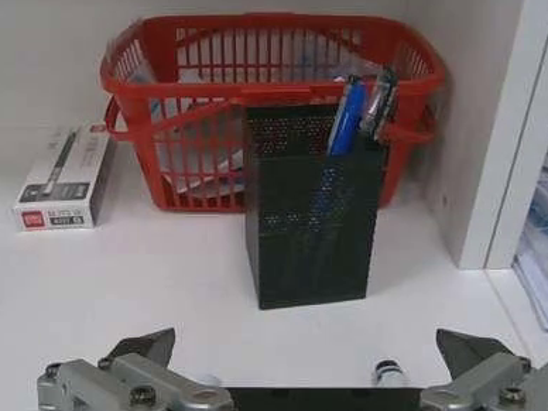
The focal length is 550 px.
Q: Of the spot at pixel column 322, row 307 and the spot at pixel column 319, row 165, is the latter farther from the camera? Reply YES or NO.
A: NO
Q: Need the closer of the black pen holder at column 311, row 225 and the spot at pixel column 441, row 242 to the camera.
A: the black pen holder at column 311, row 225
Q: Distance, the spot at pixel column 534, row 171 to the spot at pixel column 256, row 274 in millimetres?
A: 188 mm
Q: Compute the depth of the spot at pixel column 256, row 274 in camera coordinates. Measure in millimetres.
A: 355 mm
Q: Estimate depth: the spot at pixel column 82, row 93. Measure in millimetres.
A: 557 mm
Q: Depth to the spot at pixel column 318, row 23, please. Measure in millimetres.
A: 515 mm
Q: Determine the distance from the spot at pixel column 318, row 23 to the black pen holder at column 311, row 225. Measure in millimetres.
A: 261 mm
